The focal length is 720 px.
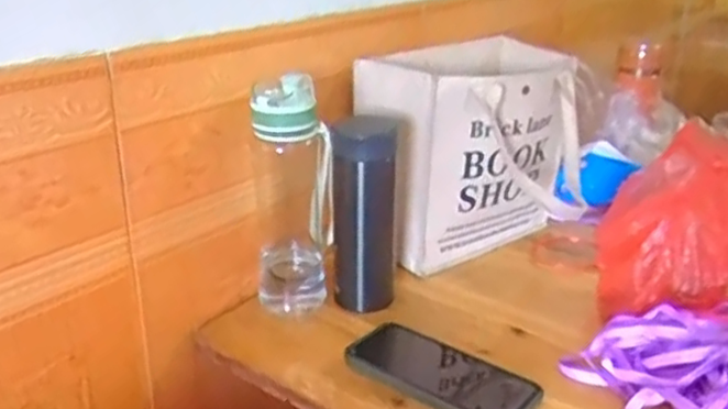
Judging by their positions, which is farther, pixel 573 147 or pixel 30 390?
pixel 573 147

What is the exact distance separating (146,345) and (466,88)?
406mm

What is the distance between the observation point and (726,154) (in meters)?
0.66

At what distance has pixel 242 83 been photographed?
2.321 ft

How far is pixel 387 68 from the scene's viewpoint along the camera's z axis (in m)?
0.78

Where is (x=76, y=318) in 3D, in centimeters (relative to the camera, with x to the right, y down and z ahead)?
(-24.3, 9.6, 60.8)

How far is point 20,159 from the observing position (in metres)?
0.53

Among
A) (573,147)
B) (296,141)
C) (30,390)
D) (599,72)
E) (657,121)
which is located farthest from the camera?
(599,72)

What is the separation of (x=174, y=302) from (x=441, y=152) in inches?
12.44

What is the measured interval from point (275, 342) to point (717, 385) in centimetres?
38.6

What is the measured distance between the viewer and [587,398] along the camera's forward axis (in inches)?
24.36

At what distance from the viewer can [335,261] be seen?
0.75 m

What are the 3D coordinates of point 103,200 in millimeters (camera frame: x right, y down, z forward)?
(-218, -3, 602)

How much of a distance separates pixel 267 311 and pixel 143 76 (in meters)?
0.27

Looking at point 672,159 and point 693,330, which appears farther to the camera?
point 672,159

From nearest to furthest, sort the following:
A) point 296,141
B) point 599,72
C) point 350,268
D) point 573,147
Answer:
point 296,141 → point 350,268 → point 573,147 → point 599,72

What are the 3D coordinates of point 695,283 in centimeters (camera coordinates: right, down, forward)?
(31.5, 7.5, 68.4)

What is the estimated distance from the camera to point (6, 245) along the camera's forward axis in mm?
543

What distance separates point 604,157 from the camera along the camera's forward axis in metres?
0.99

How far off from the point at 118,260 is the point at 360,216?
23.1 centimetres

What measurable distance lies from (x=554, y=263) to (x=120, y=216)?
49.2 centimetres

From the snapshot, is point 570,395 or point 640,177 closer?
point 570,395

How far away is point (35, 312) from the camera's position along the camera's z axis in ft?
1.89
